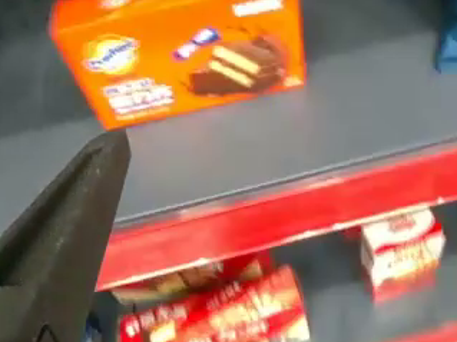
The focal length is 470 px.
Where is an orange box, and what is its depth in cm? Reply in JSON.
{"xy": [184, 46], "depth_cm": 38.4}
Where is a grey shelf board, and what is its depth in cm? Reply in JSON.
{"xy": [377, 109], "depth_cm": 40.0}
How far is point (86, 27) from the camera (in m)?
0.348
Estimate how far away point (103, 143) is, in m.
0.110
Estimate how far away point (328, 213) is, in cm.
36.7
